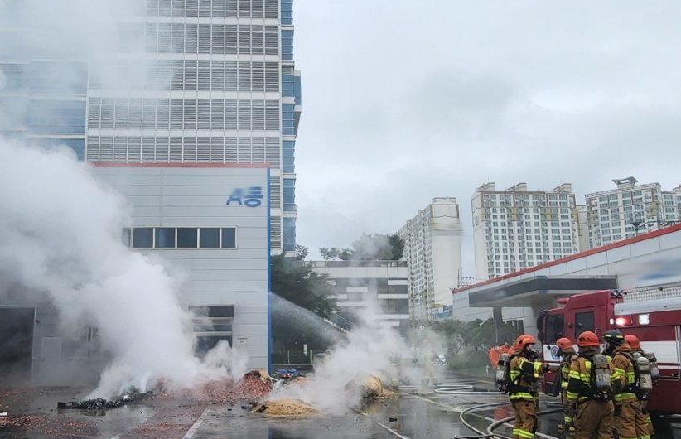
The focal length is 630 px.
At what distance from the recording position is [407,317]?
148ft

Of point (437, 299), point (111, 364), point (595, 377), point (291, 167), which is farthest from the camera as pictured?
point (437, 299)

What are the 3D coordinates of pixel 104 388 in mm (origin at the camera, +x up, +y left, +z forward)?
(-5082, 7084, 18478)

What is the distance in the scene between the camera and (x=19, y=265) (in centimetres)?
2173

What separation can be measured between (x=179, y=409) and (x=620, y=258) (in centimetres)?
2175

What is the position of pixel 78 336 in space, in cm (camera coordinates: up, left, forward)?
(-453, 1015, 2370)

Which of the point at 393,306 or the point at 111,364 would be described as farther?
the point at 393,306

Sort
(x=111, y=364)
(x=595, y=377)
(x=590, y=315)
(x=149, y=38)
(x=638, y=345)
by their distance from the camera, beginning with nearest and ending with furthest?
(x=595, y=377) < (x=638, y=345) < (x=590, y=315) < (x=111, y=364) < (x=149, y=38)

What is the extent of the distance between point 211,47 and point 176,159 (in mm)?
8794

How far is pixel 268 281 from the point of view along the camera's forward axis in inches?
990

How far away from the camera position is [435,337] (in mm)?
37270

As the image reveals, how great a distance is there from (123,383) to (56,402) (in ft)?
7.14

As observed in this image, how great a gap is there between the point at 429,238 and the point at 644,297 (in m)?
50.1

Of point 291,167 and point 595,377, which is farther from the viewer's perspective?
point 291,167

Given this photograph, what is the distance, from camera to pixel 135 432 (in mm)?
11504

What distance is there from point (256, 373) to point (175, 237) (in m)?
7.21

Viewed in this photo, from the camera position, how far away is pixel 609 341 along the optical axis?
390 inches

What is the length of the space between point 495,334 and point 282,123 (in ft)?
79.9

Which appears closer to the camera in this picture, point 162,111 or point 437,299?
point 162,111

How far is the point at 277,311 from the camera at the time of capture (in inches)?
1442

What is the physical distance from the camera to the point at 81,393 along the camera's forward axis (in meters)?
19.4

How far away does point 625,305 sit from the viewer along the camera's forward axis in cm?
1341

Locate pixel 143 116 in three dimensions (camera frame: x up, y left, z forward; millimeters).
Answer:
(7690, 14675, 45761)
